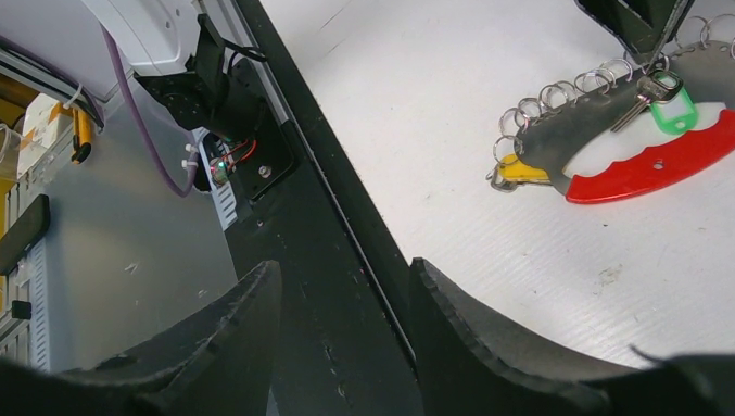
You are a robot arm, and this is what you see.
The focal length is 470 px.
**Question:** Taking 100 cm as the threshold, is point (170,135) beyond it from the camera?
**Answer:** No.

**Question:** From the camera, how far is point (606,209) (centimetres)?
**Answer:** 32.4 cm.

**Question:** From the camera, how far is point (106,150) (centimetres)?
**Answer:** 70.4 cm.

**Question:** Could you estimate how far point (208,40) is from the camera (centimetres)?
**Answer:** 44.0 cm.

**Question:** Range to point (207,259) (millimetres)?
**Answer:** 510 mm.

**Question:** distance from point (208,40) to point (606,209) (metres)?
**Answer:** 0.370 m.

